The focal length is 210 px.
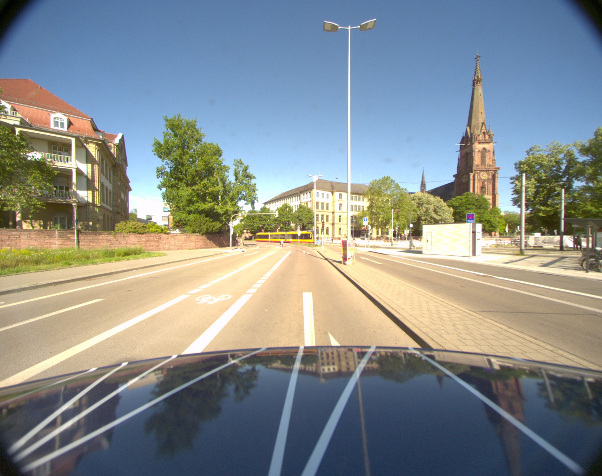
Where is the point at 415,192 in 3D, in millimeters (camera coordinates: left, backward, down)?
(-37157, -69111, -15721)

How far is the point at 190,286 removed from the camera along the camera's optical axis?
7790 millimetres

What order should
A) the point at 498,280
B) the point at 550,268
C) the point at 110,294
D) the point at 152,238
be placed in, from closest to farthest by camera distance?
1. the point at 110,294
2. the point at 498,280
3. the point at 550,268
4. the point at 152,238

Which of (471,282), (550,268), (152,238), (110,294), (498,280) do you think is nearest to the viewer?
(110,294)

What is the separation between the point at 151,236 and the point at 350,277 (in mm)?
25788

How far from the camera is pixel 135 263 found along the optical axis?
14289mm

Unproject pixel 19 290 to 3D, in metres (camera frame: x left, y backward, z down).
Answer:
(9.70, -7.24, 1.71)

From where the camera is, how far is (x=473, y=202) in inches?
3049

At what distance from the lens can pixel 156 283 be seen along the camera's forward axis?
335 inches

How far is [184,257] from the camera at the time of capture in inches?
743

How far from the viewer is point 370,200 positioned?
7467 cm

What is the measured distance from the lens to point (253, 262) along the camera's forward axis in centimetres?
1543

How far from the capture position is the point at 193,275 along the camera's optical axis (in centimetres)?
1031

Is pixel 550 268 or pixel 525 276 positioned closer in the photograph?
pixel 525 276

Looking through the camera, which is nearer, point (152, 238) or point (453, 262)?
point (453, 262)

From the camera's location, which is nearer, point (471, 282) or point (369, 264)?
point (471, 282)

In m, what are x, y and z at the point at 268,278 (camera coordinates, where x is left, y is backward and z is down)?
(1.47, -9.17, 1.63)

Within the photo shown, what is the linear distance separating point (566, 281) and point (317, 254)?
50.0 feet

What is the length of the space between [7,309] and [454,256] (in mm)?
24161

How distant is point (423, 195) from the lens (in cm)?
6502

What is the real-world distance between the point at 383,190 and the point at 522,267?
178ft

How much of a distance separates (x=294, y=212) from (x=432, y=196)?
43.2 m

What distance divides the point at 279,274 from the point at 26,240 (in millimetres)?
24091
